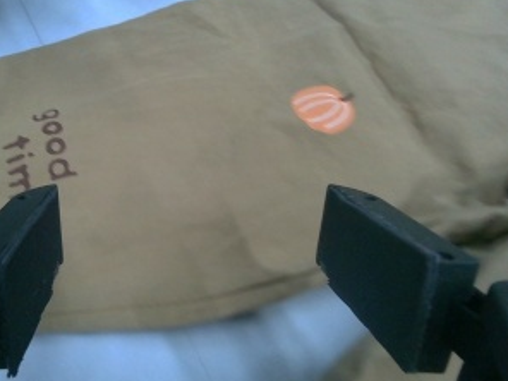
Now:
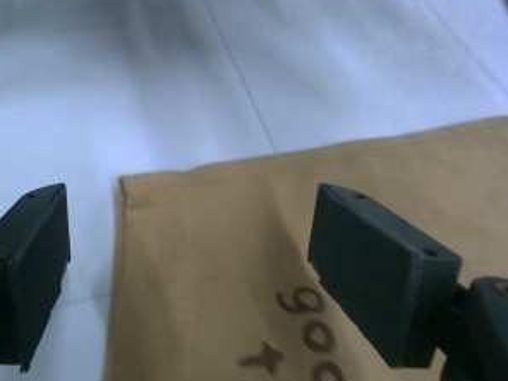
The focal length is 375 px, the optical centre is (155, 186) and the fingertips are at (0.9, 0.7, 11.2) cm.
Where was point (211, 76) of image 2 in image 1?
[2, 15]
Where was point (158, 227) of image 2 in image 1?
out of view
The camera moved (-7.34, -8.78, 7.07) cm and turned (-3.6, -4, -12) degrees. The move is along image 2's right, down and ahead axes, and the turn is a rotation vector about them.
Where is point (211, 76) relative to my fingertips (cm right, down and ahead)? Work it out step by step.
Match in image 1: (2, 15)
Lens distortion: small
Corrected for the turn = (2, 15) rotated by (3.6, 4, 12) degrees = (68, -36)
Shift in x = 68 - 211 = -143 px
Pixels from centre = 68 - 155 = -87 px
Depth = (focal length · move right - pixels from centre · move ahead) / shift = (375 · (-7.34) - (-87) · 7.07) / (-143) = (-2752.5 - (-615.09)) / (-143) = -2137.41 / (-143) = 14.9 cm
Right of the camera = (x - centre x) · depth / focal length = (211 - 155) · 14.9 / 375 = 2.2 cm
Down from the camera = (y - centre y) · depth / focal length = (76 - 186) · 14.9 / 375 = -4.4 cm
From the fingertips = (right, down, depth) - fingertips = (2.2, -4.4, 14.9) - (0.9, 0.7, 11.2) = (1.3, -5.1, 3.7) cm
Between the fingers? no
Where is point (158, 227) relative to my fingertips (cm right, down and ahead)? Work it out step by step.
Match in image 1: out of view, so can't triangulate
Depth by eye ≈ 12.2 cm
Right of the camera = (x - centre x) · depth / focal length = (158 - 155) · 12.2 / 375 = 0.1 cm
Down from the camera = (y - centre y) · depth / focal length = (227 - 186) · 12.2 / 375 = 1.3 cm
From the fingertips = (right, down, depth) - fingertips = (0.1, 1.3, 12.2) - (0.9, 0.7, 11.2) = (-0.8, 0.6, 1.0) cm
Between the fingers? maybe
